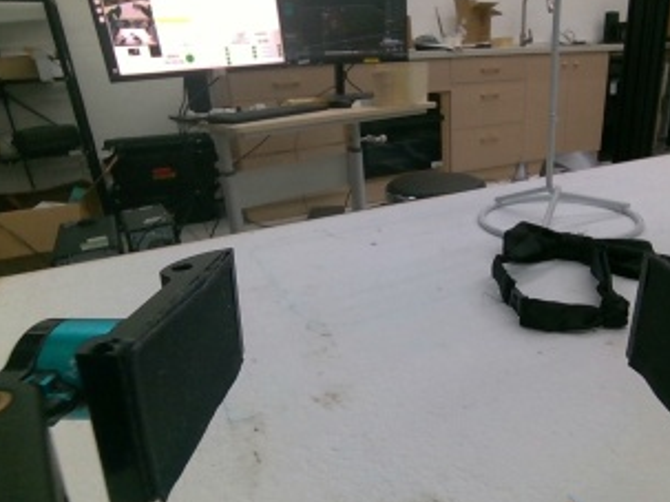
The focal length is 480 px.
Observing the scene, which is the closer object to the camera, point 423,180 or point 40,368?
point 40,368

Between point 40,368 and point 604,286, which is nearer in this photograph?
point 40,368

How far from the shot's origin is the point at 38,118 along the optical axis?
9.240ft

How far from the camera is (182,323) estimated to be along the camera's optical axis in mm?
77

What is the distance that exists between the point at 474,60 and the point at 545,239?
108.75 inches

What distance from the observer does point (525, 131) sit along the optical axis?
301.6cm

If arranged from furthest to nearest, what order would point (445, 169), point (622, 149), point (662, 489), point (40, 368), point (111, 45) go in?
point (445, 169), point (622, 149), point (111, 45), point (662, 489), point (40, 368)

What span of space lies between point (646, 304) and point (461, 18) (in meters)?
3.37

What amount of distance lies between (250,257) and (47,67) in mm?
2649

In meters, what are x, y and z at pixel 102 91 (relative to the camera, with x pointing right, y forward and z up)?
(-1.290, 2.836, 0.893)

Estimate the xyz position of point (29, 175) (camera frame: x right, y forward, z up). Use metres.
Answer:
(-1.639, 2.779, 0.407)

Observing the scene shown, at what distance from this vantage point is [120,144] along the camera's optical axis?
262.0 centimetres

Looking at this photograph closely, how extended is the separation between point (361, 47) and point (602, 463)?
1982mm

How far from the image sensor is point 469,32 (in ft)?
9.82

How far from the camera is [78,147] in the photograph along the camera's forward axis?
2.70 m

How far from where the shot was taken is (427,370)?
8.84 inches

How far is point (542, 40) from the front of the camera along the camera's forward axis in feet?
10.46

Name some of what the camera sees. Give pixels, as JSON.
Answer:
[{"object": "black tie", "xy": [564, 277]}]
